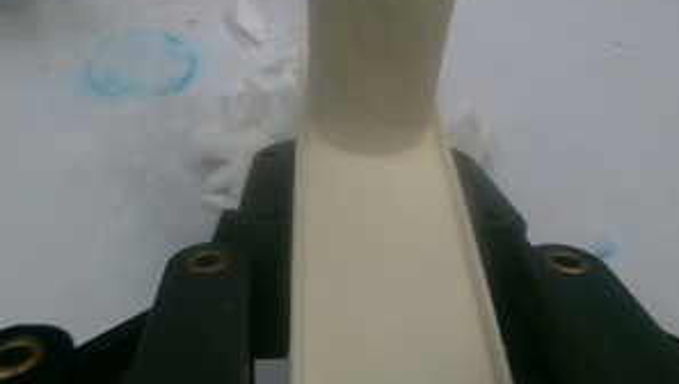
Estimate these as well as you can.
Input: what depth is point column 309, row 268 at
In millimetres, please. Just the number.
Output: 77
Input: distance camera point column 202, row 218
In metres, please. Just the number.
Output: 0.183
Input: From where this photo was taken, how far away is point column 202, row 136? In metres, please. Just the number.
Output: 0.203
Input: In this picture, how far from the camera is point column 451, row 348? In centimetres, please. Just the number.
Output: 7.0
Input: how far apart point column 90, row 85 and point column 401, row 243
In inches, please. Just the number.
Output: 7.2
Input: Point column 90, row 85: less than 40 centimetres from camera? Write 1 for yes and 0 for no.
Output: 1
